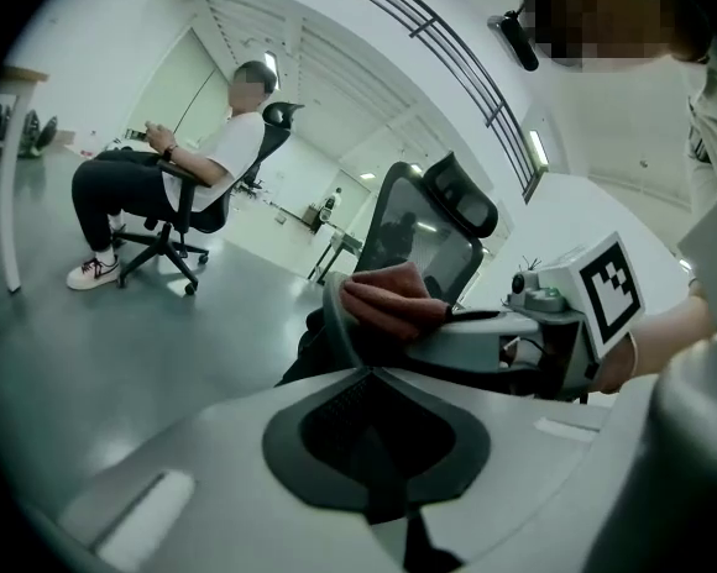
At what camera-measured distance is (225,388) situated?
619 millimetres

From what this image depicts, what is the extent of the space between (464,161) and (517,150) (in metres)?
1.239

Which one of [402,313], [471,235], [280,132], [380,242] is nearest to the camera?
[402,313]

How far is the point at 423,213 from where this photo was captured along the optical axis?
0.535 meters

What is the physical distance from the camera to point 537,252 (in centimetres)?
199.8

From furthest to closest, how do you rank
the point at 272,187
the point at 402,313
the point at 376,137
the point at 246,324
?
the point at 272,187 > the point at 376,137 > the point at 246,324 > the point at 402,313

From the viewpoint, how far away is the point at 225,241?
1.533 m

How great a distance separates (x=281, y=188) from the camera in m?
5.269

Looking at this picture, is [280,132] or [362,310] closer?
[362,310]

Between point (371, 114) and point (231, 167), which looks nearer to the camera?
point (231, 167)

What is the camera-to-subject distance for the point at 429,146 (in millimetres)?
2374

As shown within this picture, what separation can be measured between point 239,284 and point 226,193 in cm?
65.4

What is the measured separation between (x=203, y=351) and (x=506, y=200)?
3545 mm

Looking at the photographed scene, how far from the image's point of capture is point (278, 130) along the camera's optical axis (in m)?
0.752

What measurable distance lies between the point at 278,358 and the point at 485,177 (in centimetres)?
295.0

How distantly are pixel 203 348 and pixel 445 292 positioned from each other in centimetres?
103.8

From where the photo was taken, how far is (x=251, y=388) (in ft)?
2.273

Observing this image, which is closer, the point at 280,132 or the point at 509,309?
the point at 509,309

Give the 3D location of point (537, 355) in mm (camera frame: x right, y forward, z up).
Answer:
(116, 89, -47)

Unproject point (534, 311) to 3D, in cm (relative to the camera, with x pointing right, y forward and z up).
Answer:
(13.3, 10.8, -2.1)

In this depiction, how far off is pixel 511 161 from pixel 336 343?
142.81 inches

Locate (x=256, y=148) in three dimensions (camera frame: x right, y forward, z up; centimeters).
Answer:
(-45.0, 64.0, 58.8)

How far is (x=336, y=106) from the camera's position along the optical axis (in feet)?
8.511
